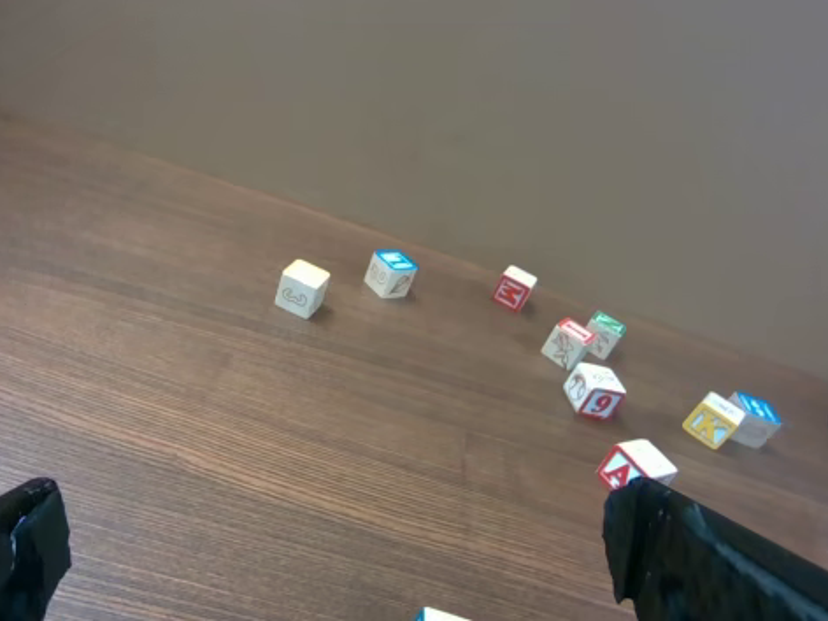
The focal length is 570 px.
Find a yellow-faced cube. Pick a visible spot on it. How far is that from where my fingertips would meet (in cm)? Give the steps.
Where the fingertips would meet: pixel (342, 508), depth ≈ 9.5 cm
Yellow-faced cube: pixel (714, 420), depth ≈ 45.1 cm
Ahead = object depth - fingertip depth = 45.1 - 9.5 = 35.6 cm
Right of the fingertips ≈ 29.4 cm
Down from the fingertips ≈ 5.6 cm
Straight-line distance = √(ahead² + right² + down²) = √(35.6² + 29.4² + 5.6²) = 46.5 cm
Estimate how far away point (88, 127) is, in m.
0.61
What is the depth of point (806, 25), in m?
0.48
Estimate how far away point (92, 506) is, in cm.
25.9
